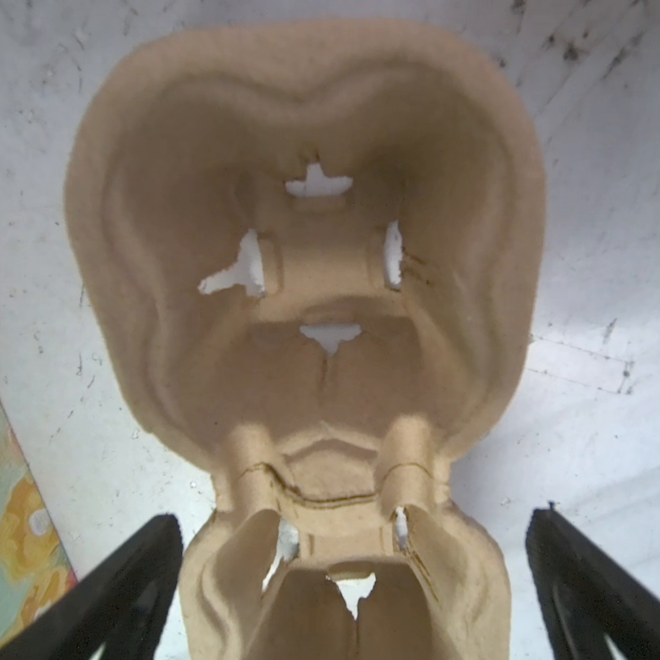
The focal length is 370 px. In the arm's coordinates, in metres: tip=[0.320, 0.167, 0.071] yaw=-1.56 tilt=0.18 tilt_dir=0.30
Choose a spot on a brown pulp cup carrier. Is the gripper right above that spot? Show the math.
Brown pulp cup carrier: at (329, 441)
Going straight down, the gripper lands at: (348, 496)
Error right in the picture ≈ -0.006 m
Error up in the picture ≈ 0.014 m
Picture right, in the arm's axes = (cos(yaw), sin(yaw)) = (cos(-1.56), sin(-1.56)) = (0.011, -1.000)
Picture up, in the arm's axes = (-sin(yaw), cos(yaw)) = (1.000, 0.011)
Move = error right · picture right + error up · picture up = -0.006 · (0.011, -1.000) + 0.014 · (1.000, 0.011) = (0.014, 0.006) m
Goal = tip + move = (0.320, 0.167) + (0.014, 0.006) = (0.334, 0.173) m
Distance to move = √(0.014² + 0.006²) = 0.015 m
Lined up (within 0.02 m)? 0.015 < 0.02, so yes
